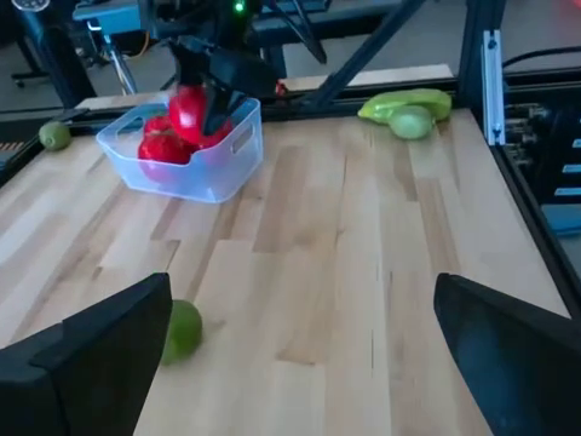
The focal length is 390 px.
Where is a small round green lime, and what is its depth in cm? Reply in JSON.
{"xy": [184, 332], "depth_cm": 31.6}
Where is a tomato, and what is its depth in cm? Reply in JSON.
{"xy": [189, 101], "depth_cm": 43.6}
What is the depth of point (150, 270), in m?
0.422
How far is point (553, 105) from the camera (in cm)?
55.4
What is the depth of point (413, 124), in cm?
52.0
